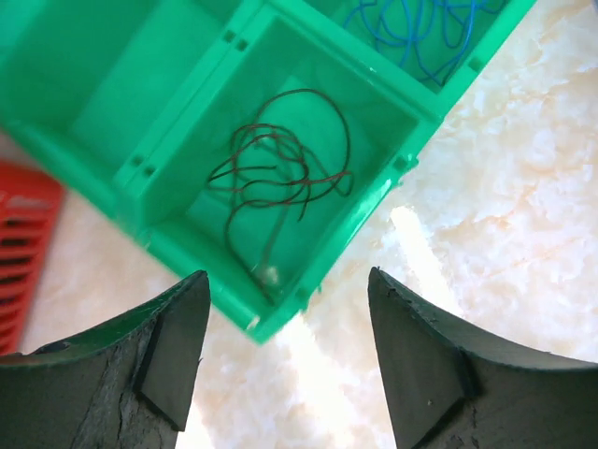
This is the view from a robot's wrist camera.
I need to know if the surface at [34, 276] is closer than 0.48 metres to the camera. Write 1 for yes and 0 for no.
1
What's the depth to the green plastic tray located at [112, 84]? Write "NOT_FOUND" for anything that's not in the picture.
0.291 metres
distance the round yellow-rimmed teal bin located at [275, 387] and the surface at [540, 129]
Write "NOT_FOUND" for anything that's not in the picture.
NOT_FOUND
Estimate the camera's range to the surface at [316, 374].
0.280 metres
